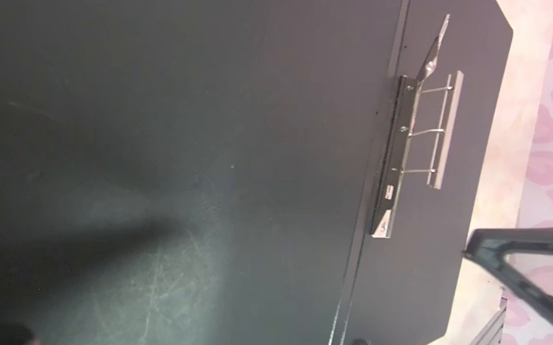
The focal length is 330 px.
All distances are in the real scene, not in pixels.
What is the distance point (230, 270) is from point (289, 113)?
67 millimetres

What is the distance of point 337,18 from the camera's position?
163 mm

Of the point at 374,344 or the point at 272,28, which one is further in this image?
the point at 374,344

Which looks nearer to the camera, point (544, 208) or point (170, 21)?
point (170, 21)

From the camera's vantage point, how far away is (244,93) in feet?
0.412

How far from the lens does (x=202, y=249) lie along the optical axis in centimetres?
12.1

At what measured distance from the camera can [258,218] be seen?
14.3 cm

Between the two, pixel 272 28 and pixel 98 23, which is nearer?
pixel 98 23

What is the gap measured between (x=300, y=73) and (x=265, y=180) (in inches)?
1.81

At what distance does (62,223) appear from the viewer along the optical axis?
79 mm

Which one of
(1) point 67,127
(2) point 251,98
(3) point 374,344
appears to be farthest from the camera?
(3) point 374,344

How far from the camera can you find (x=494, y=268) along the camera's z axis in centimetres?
22.5

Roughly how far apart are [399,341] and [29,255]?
0.995 feet

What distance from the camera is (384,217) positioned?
237mm

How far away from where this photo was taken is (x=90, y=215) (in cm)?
8.5

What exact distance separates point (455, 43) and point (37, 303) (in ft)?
0.988

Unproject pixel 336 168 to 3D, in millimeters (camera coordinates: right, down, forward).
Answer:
(28, -2, 184)

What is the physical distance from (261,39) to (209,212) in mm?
64

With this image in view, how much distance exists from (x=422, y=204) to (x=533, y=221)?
49.4 centimetres

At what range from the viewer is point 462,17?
27.9 centimetres

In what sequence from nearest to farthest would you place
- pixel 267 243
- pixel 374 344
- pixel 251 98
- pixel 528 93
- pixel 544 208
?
pixel 251 98
pixel 267 243
pixel 374 344
pixel 528 93
pixel 544 208

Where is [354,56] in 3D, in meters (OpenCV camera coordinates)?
(0.036, -0.054, 0.179)

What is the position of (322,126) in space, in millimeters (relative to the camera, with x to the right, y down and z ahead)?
(20, -20, 168)
